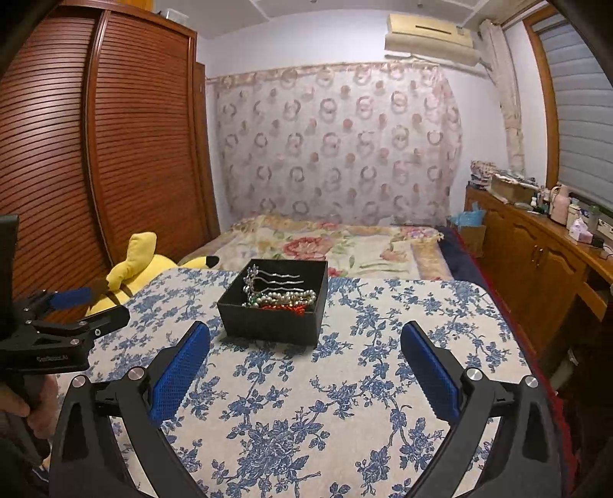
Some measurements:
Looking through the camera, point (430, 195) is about 6ft away.
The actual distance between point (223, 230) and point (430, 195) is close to 7ft.
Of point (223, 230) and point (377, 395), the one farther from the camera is point (223, 230).
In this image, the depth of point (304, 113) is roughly 6ft.
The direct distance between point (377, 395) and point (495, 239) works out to 6ft.
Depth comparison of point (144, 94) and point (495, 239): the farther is point (495, 239).
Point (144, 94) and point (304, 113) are 5ft apart.
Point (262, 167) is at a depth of 7ft.
